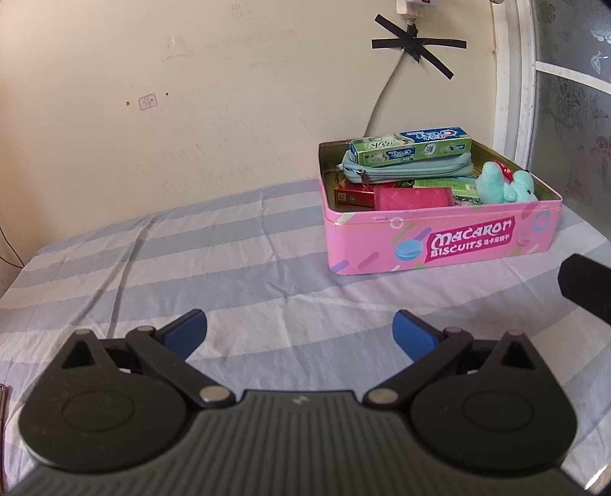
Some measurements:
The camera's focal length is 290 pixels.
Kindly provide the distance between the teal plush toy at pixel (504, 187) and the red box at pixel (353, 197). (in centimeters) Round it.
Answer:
Somewhere around 21cm.
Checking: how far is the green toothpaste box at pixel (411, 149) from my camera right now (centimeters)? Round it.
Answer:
38cm or so.
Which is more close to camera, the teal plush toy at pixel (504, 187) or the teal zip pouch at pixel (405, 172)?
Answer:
The teal plush toy, I think.
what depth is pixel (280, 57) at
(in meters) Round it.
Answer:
About 0.40m.
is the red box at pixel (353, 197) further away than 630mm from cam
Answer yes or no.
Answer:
No
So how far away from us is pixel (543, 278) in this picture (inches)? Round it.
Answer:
Close to 9in.
